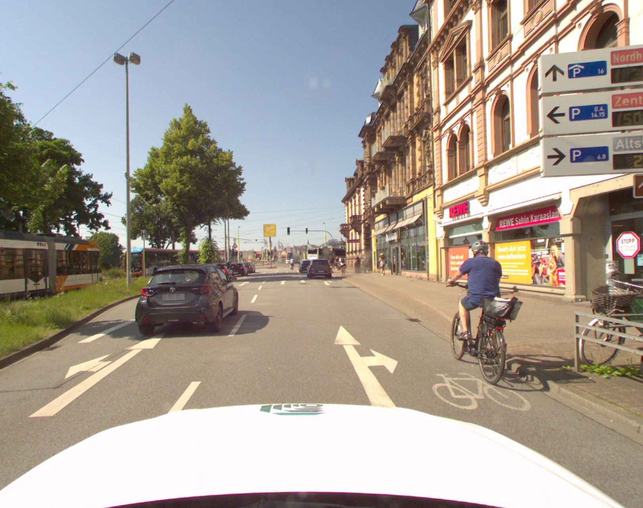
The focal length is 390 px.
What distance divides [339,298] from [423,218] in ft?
36.2

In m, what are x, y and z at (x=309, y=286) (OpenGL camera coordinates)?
(-0.70, -1.71, -20.40)

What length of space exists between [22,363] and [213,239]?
115 ft

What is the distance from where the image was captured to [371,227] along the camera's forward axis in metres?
38.1

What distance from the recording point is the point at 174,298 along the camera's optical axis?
7.34 m

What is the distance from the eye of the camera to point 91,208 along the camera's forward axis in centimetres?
5278

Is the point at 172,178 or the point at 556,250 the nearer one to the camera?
the point at 556,250

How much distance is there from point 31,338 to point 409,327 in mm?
7861

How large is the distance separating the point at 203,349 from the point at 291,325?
2631 millimetres

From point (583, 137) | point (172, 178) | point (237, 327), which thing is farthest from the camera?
point (172, 178)

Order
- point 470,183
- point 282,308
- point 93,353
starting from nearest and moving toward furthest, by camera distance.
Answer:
point 93,353 → point 282,308 → point 470,183

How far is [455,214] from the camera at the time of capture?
19.4 meters

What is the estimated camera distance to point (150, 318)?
23.9 feet

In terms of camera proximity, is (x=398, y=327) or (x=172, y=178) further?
(x=172, y=178)

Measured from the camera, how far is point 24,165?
351 inches

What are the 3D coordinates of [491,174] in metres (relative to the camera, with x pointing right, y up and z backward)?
(6.75, 3.15, -16.27)

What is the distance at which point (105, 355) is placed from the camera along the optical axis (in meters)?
6.32

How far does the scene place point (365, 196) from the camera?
131ft

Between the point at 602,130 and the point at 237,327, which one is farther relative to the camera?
the point at 237,327

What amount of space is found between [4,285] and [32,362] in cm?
1419

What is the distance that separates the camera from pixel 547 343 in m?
6.79

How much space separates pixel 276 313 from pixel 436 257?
13.9 meters

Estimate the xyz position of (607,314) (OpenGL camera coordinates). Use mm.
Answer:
(3463, -730, -5049)
